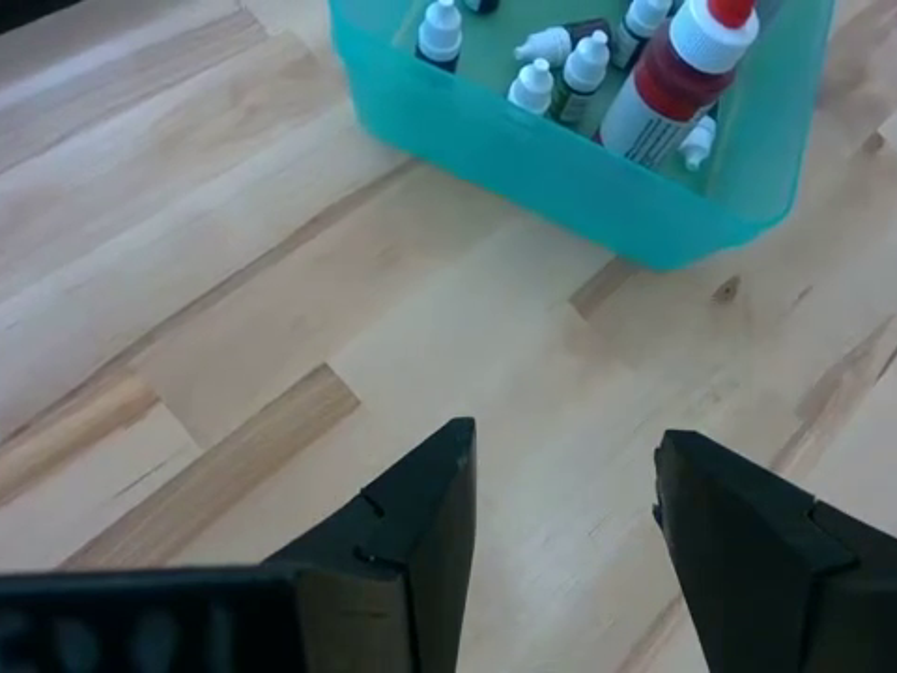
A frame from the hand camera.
**gripper has to go right for the taller red bottle seen at (675, 75)? (Y/N)**
Y

**Tell me how much farther the gripper must advance to line up with the taller red bottle seen at (675, 75).**
14 centimeters

